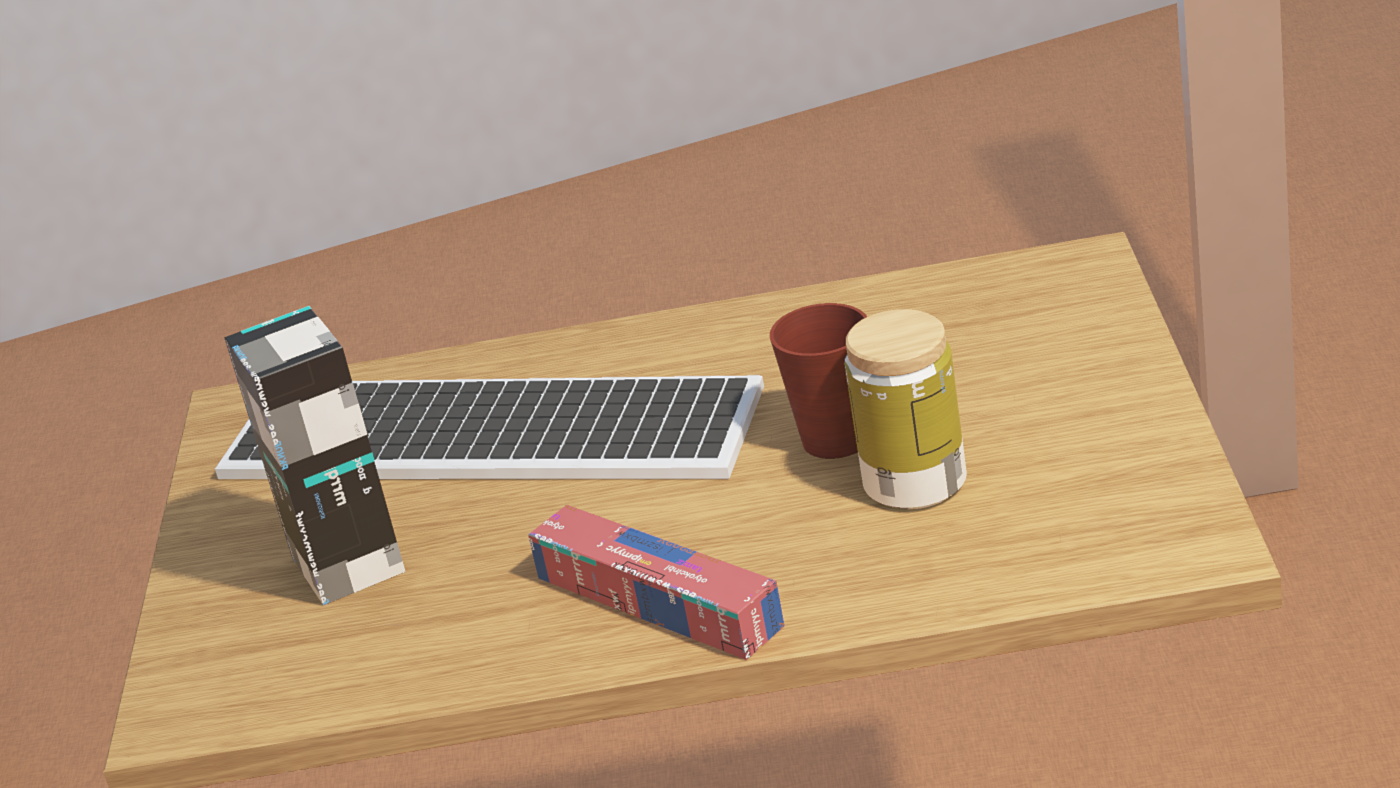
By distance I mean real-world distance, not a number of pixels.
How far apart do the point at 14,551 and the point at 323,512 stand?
2114 millimetres

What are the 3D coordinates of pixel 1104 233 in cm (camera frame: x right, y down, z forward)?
(67.3, -26.7, 401.7)

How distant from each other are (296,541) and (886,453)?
44.6 centimetres

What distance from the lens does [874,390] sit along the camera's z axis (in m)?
1.731

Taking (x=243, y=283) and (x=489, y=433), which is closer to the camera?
(x=489, y=433)

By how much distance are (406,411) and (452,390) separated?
0.143ft

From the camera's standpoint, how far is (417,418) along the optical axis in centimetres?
198.1

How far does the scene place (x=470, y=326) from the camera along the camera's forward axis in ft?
13.446

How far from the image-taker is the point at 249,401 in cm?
176.3

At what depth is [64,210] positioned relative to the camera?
13.941ft

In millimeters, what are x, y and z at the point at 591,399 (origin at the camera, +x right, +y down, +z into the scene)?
(-88, 4, 1960)

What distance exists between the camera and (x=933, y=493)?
5.821 feet

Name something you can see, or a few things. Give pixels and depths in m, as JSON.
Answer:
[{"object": "keyboard", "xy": [544, 428], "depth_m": 1.934}]

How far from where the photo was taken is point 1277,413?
3259 millimetres

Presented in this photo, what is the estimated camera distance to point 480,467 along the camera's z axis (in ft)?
6.262

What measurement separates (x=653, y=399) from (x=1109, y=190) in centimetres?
234.4

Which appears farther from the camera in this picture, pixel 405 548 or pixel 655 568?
pixel 405 548

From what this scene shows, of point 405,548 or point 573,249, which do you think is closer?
point 405,548
